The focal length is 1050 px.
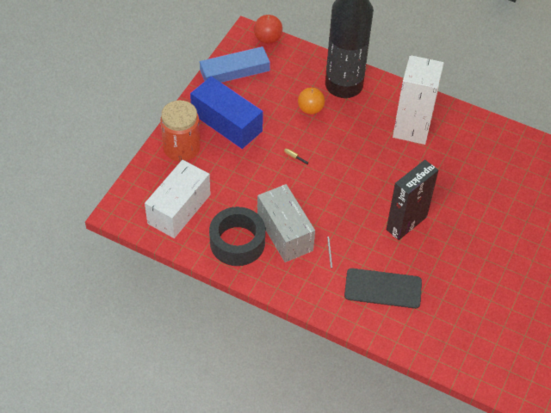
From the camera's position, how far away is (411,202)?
206.0 cm

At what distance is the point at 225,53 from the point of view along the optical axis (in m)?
2.441

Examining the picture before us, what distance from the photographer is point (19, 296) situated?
3109mm

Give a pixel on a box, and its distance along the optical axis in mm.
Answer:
(417,99), 2188 mm

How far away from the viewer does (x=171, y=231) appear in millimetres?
2122

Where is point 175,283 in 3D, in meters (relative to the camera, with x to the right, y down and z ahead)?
(-0.301, 0.231, 3.146)

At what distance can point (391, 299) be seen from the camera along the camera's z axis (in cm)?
205.9

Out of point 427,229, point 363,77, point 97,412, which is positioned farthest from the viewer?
point 97,412

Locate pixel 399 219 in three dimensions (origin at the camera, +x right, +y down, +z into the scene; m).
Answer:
(0.249, 0.027, 2.098)

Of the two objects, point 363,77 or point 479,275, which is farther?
point 363,77

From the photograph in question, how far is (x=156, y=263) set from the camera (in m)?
3.185

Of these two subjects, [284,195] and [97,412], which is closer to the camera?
[284,195]

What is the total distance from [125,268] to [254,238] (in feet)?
3.835

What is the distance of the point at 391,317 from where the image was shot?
6.709 ft

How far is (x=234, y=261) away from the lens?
6.858 feet

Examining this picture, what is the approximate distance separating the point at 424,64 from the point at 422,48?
1.584 m

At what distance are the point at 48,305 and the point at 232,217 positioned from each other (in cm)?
116.0

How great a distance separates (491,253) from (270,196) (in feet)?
1.523
